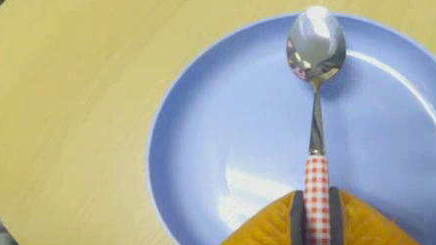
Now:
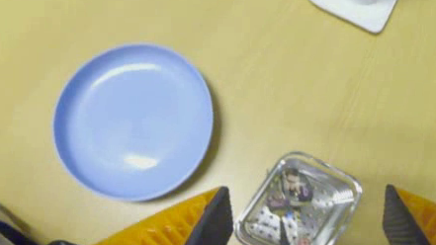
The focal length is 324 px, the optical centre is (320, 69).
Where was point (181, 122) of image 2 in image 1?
[406, 141]
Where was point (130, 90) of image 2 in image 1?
[295, 89]
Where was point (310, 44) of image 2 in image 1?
out of view
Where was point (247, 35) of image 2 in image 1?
out of view
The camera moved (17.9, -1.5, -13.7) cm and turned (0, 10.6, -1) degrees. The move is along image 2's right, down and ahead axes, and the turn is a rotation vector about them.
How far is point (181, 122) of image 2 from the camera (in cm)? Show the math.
In image 1: (406, 141)
Lens distortion: too large to triangulate
Depth ≈ 34.7 cm
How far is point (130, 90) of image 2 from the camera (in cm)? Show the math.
In image 1: (295, 89)
Lens distortion: too large to triangulate
Depth ≈ 35.5 cm
